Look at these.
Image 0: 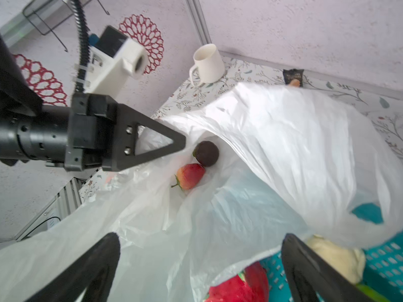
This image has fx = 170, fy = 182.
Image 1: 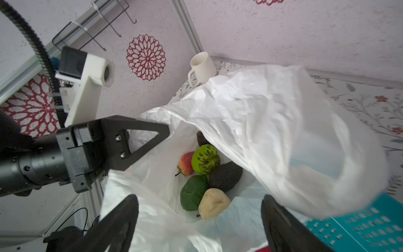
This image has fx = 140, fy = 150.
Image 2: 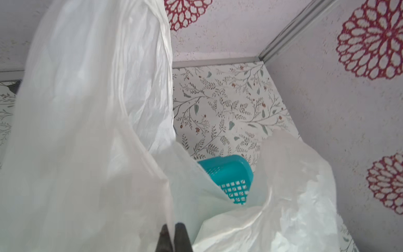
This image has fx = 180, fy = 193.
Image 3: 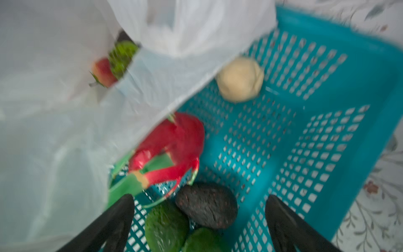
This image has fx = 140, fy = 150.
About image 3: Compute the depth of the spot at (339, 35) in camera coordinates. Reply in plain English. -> Approximately 5.5 inches.
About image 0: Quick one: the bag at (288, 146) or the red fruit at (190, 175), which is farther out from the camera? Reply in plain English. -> Farther: the red fruit
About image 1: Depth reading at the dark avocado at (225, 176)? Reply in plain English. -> About 13.0 inches from the camera.
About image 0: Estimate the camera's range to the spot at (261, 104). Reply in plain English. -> It's 6.3 inches away.
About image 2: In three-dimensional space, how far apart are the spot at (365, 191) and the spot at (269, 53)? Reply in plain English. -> Estimated: 21.7 inches.
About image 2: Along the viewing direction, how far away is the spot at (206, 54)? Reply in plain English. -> Approximately 24.4 inches.
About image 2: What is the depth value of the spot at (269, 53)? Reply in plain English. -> I'd say 30.3 inches.
